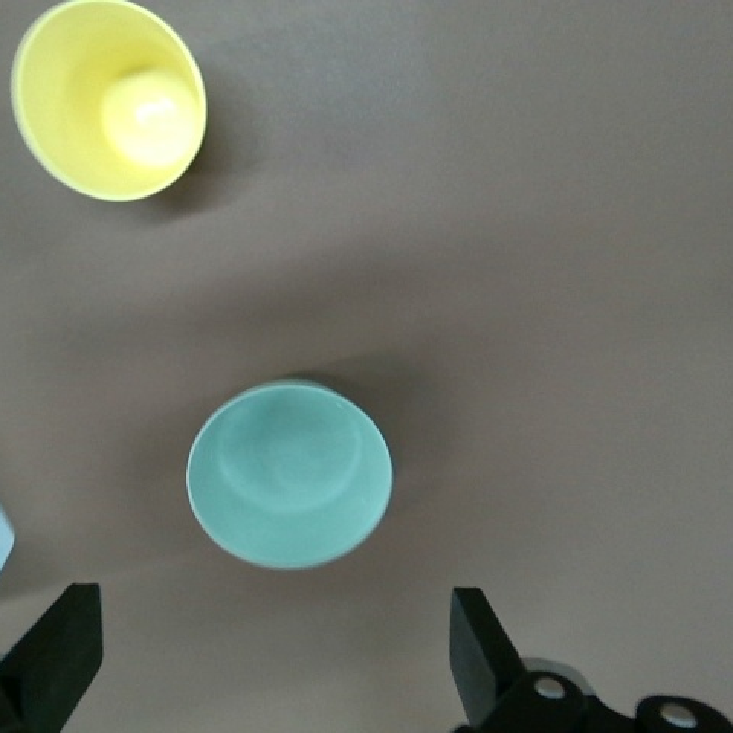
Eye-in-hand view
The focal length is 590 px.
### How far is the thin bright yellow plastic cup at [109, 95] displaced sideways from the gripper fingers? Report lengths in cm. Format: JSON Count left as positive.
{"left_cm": 9.6}

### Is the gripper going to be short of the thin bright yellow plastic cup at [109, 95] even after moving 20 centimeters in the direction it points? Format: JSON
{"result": false}

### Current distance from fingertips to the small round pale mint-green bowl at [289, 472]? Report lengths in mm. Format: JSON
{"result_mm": 219}

